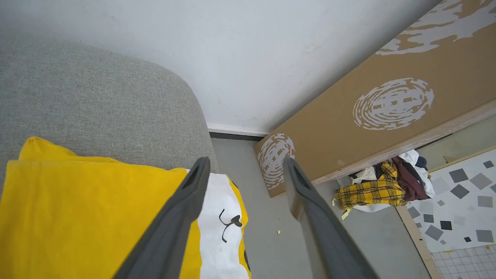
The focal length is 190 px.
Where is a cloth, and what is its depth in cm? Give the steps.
Position in the image: (381, 191)
Edge pixels: (339, 204), (396, 182)
Size in pixels = √((396 - 339)² + (204 - 182)²) = 61 px
Physical size ≈ 26.8 cm
Distance = focal length × physical size / size in pixels = 190 × 26.8 / 61 = 83.5 cm
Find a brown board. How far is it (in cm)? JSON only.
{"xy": [421, 87], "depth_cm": 42.3}
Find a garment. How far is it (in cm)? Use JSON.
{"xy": [422, 173], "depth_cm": 83.7}
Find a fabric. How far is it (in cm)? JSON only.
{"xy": [92, 99], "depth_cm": 22.3}
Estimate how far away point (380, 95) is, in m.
0.488
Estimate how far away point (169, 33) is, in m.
0.385
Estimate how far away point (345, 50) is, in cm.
56.5
